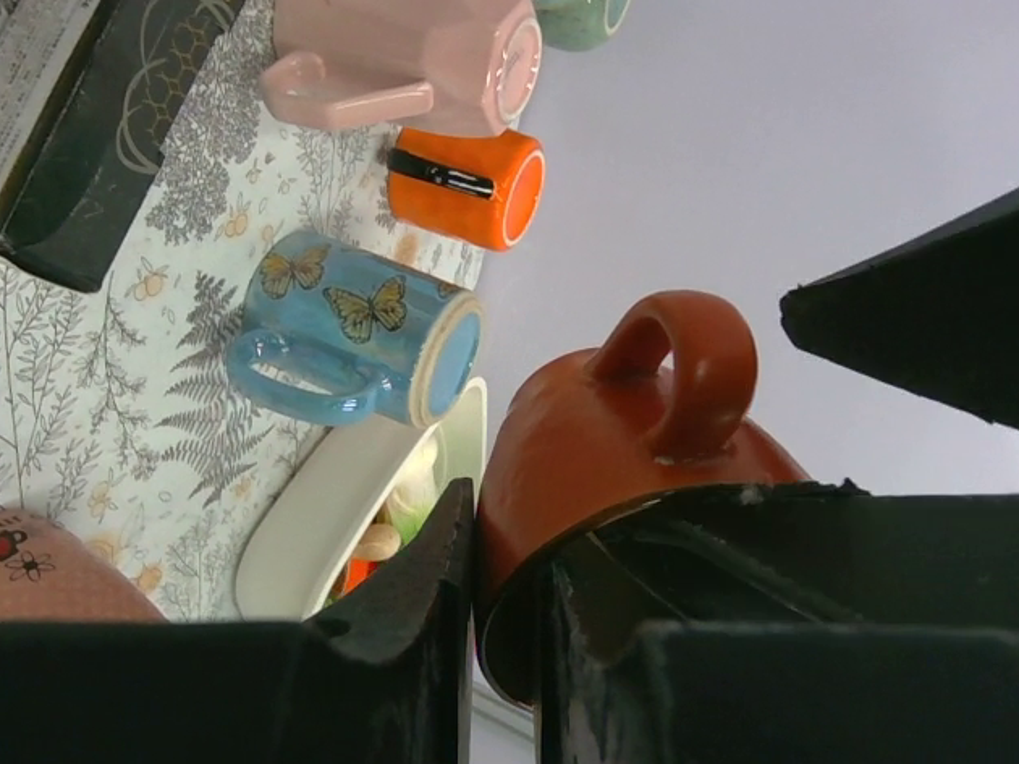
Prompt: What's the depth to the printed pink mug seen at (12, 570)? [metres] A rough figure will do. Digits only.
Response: 0.27

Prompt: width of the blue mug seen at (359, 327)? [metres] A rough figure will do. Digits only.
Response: 0.13

